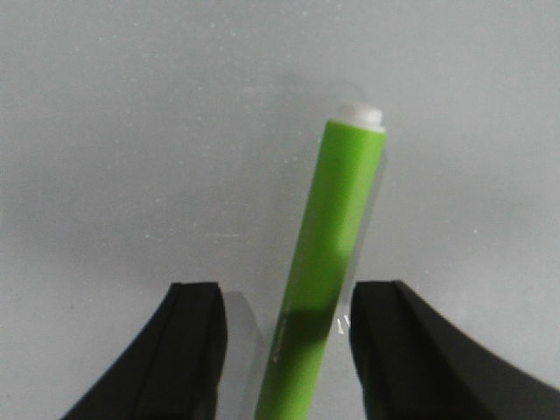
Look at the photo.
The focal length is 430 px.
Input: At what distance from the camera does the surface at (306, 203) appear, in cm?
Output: Roughly 11.4 centimetres
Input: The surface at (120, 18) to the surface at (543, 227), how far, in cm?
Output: Roughly 13.1 centimetres
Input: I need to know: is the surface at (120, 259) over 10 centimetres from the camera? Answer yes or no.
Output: Yes
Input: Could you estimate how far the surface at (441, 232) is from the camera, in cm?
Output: Roughly 12.4 centimetres
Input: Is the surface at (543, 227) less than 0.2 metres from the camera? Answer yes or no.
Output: Yes
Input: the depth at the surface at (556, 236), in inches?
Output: Roughly 4.8 inches
